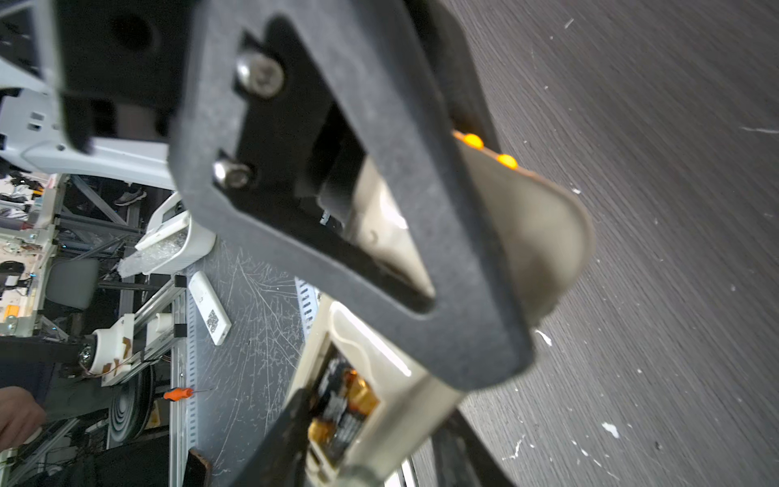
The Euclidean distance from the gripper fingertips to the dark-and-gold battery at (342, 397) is 1.3 centimetres.
